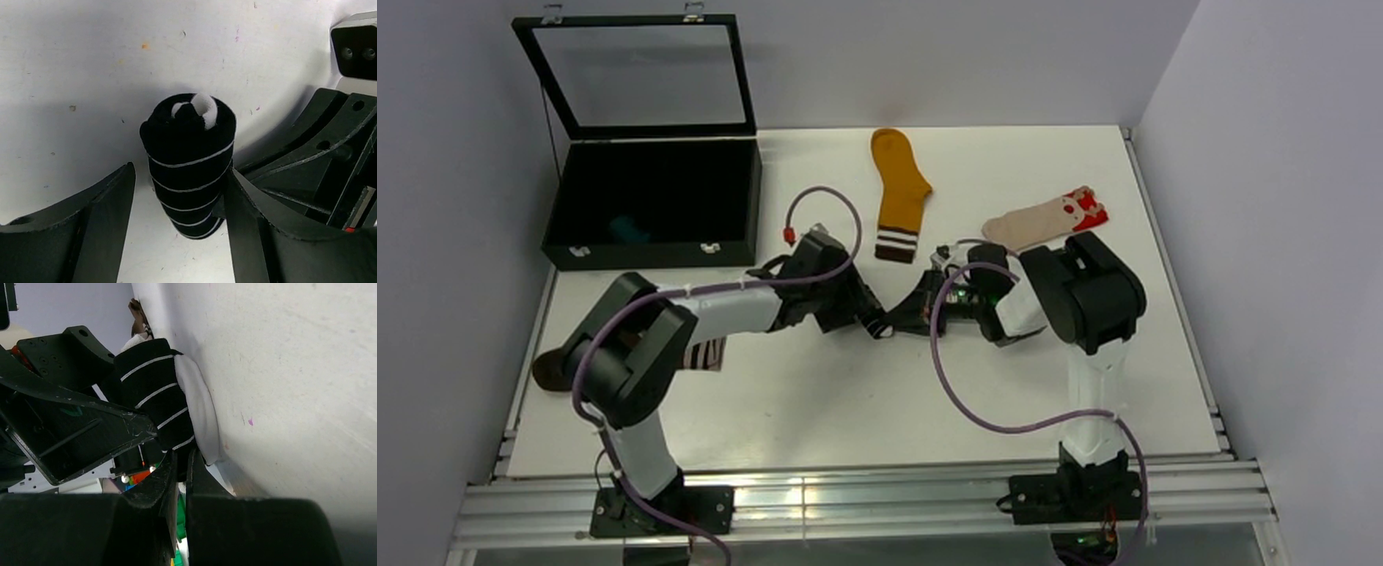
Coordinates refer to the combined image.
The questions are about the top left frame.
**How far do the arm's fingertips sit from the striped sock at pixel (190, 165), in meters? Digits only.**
0.029

